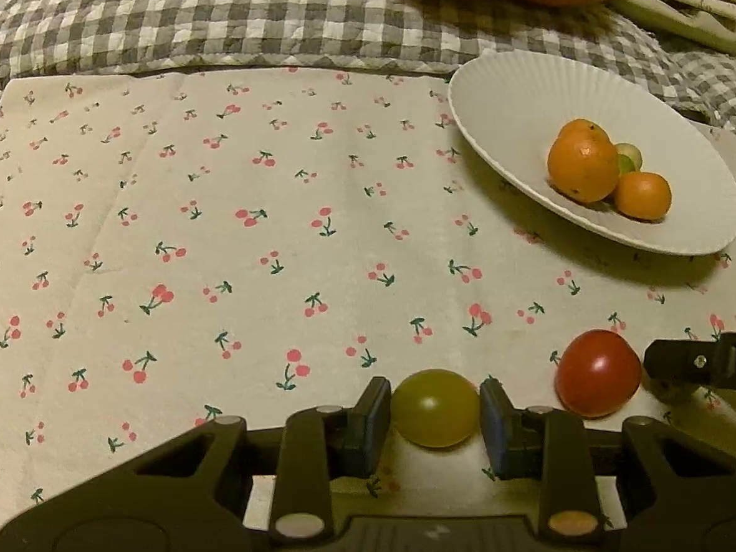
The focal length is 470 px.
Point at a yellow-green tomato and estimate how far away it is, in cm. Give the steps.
Pixel: (435, 409)
Edges: (436, 369), (436, 450)
Apparent size = 450 - 369 = 81 px
True size ≈ 3.0 cm
Depth = focal length * true size / apparent size = 470 * 3.0 / 81 = 17.4 cm
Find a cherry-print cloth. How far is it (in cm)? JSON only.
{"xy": [255, 235], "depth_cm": 22.4}
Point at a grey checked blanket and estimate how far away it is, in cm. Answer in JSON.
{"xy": [192, 10], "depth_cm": 28.7}
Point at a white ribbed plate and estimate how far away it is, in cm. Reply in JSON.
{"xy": [678, 210], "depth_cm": 27.7}
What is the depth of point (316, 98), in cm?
30.2
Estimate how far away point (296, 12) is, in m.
0.308
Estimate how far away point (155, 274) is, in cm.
19.8
